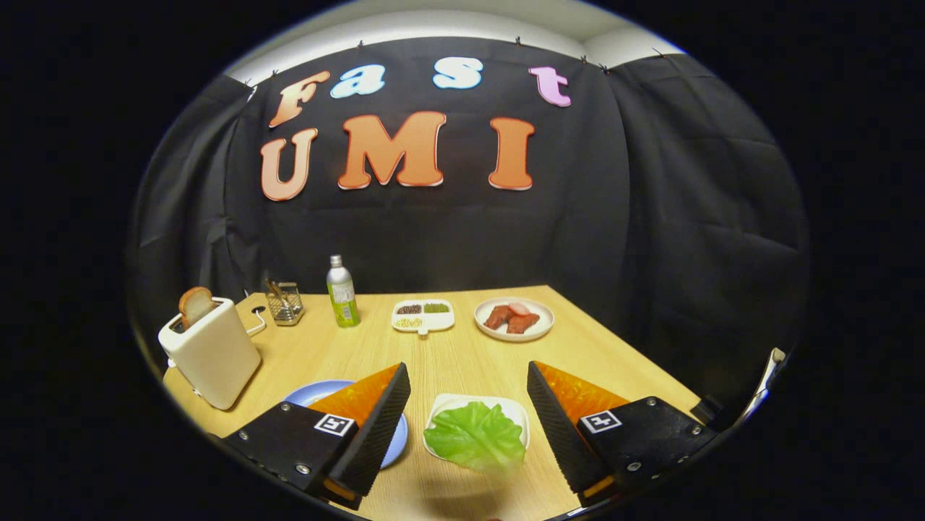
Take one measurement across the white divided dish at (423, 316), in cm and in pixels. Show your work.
True size ≈ 15.8 cm
Edges: (392, 316), (454, 316)
Apparent size = 454 - 392 = 62 px
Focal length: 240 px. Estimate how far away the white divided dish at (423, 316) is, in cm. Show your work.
Distance = focal length * true size / apparent size = 240 * 15.8 / 62 = 61.2 cm
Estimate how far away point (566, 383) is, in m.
0.106
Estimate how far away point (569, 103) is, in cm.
65.0
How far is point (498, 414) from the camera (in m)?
0.269
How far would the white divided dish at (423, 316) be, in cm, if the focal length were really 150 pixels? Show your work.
Distance = focal length * true size / apparent size = 150 * 15.8 / 62 = 38.2 cm
